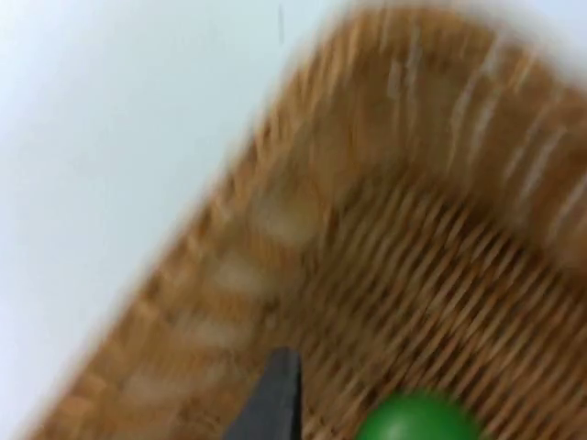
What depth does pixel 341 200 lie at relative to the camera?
0.762ft

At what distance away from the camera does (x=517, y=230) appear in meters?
0.217

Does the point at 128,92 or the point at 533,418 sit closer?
the point at 533,418

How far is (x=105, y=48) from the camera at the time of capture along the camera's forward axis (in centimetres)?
26.5

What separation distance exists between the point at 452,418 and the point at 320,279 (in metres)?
0.074

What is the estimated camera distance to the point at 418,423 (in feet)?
0.709

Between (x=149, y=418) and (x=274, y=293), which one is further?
(x=274, y=293)

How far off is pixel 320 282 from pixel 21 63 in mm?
175

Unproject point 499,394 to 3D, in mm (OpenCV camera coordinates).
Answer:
(80, 62, 219)

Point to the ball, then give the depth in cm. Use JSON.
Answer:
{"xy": [417, 418], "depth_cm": 21.7}

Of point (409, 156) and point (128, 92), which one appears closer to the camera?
point (409, 156)

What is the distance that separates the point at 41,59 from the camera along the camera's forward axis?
0.871 ft

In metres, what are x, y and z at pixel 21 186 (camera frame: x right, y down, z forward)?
(-0.123, -0.022, 0.256)

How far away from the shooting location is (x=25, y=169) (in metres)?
0.257

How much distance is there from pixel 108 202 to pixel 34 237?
3.6 cm

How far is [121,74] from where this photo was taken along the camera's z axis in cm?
26.2

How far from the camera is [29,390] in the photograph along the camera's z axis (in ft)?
0.790

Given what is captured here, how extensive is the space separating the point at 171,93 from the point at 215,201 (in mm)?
97
